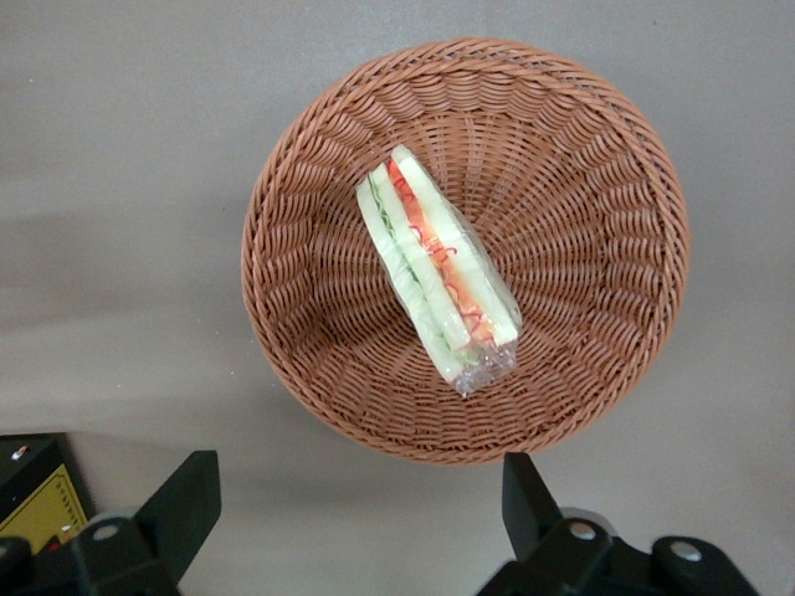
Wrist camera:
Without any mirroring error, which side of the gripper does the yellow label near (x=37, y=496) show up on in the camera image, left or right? left
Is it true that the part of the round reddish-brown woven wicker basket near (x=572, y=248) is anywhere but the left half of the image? yes
